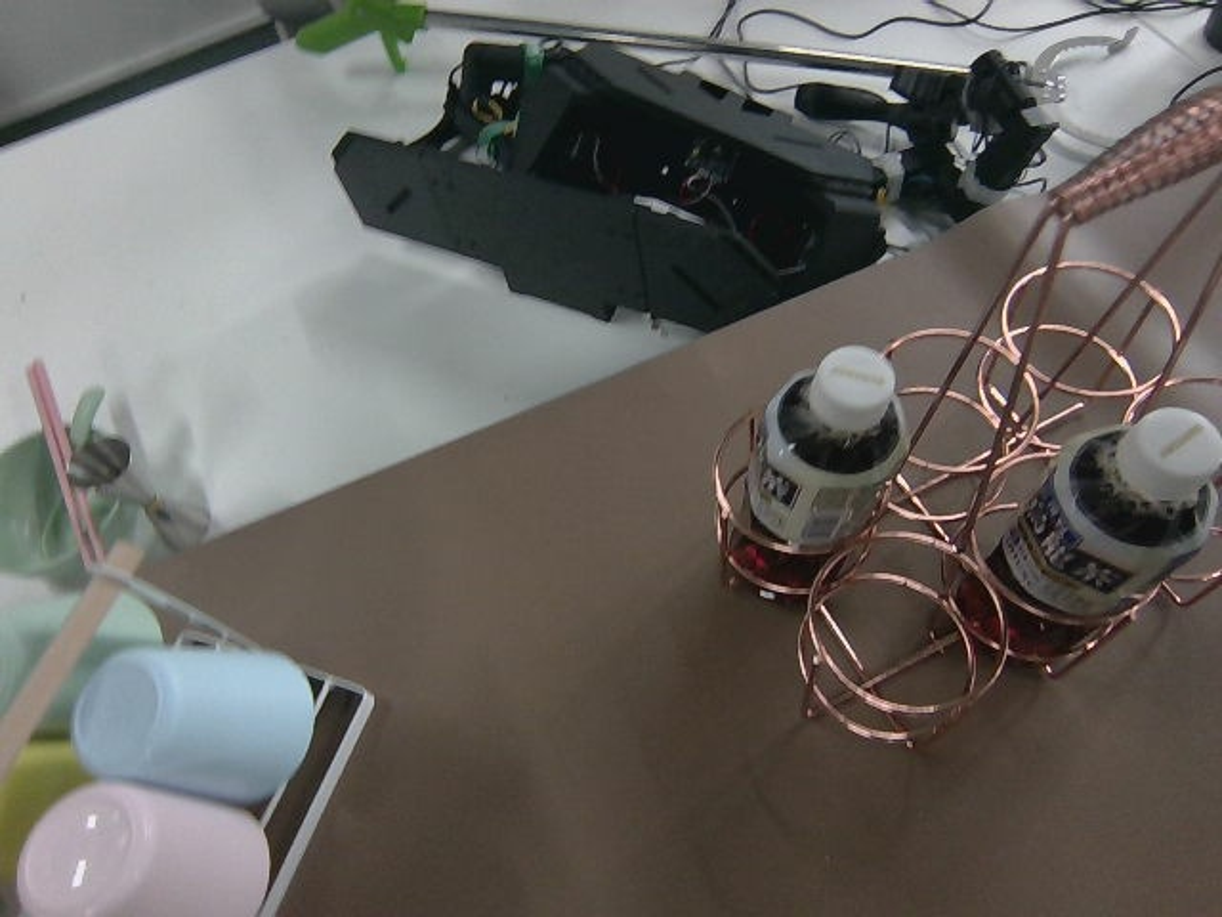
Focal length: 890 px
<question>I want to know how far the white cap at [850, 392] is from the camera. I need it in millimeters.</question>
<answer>Depth: 369 mm.</answer>
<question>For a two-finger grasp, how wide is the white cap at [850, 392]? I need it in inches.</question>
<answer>Around 1.3 in across.</answer>
